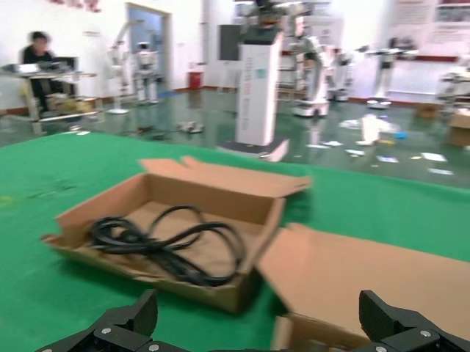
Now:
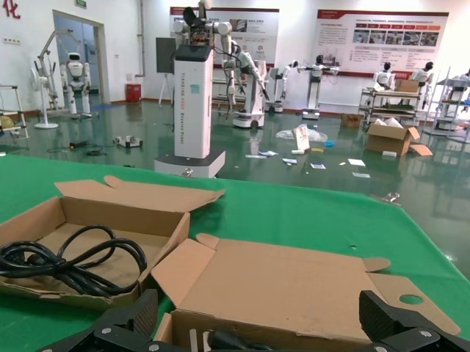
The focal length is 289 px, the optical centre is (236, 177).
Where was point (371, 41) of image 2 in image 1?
[458, 19]
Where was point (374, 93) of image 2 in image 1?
[457, 79]
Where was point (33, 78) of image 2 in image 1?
[107, 67]
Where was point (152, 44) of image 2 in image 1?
[215, 32]
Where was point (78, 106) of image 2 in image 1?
[146, 93]
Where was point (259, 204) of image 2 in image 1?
[351, 195]
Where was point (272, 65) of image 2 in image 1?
[337, 50]
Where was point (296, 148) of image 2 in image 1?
[362, 139]
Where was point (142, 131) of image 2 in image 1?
[203, 118]
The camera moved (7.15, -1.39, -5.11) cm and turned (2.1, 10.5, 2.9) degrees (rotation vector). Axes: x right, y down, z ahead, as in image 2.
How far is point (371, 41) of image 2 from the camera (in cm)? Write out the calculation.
Same point in image 1: (458, 19)
Lens distortion: small
With the camera's turn undone = (458, 19) rotated by (-2.1, -10.5, -2.9) degrees = (374, 40)
Parallax in x = 374 - 371 = 3 px, too small to triangulate
Depth ≈ 616.0 cm
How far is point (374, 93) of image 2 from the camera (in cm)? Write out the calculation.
Same point in image 1: (457, 79)
Lens distortion: small
With the camera's turn undone = (457, 79) rotated by (-2.1, -10.5, -2.9) degrees = (377, 92)
Parallax in x = 377 - 374 = 3 px, too small to triangulate
Depth ≈ 583.1 cm
